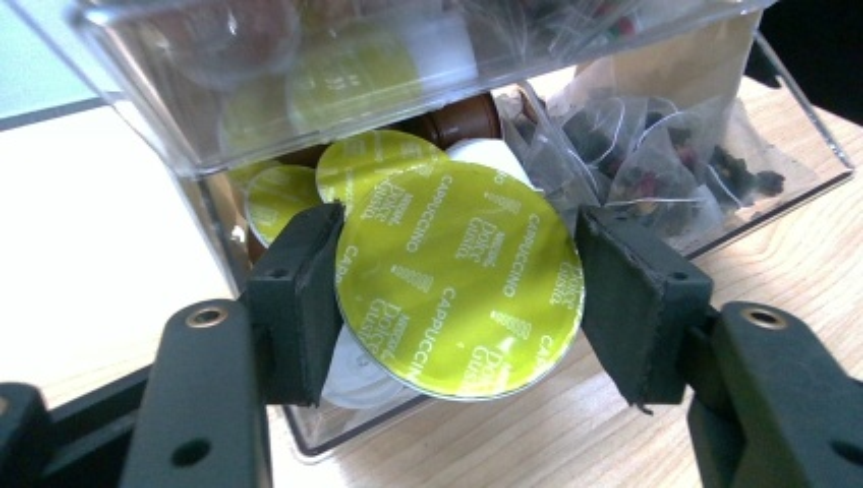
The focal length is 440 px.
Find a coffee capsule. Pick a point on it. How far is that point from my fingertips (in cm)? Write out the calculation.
Where the fingertips would meet: at (451, 225), depth ≈ 10.8 cm
Coffee capsule: at (463, 277), depth ≈ 8.1 cm
Forward = object depth - fingertip depth = 8.1 - 10.8 = -2.7 cm
Right of the fingertips ≈ 0.1 cm
Down from the fingertips ≈ 1.1 cm
Straight-line distance = sqrt(forward^2 + right^2 + down^2) = sqrt((-2.7)^2 + 0.1^2 + 1.1^2) = 2.9 cm
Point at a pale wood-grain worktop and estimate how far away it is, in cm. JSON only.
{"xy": [90, 232], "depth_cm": 28.9}
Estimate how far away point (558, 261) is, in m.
0.086
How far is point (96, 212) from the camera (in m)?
0.301
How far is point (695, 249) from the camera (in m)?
0.182
